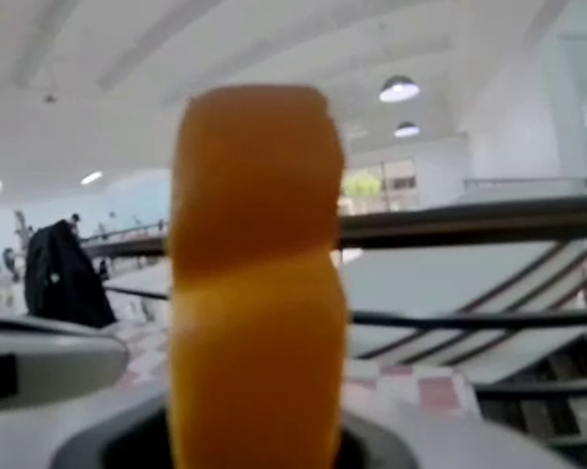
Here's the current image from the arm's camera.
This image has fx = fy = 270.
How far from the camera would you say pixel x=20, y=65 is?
2.00 m
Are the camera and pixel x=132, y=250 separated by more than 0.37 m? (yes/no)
Yes
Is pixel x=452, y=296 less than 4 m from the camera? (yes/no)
Yes
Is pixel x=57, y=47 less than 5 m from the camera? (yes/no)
Yes
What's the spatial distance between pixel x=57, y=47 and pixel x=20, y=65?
0.61 m
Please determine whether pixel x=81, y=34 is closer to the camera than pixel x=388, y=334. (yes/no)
No
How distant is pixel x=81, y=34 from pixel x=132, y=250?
3.38 m
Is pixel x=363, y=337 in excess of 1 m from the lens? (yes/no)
Yes
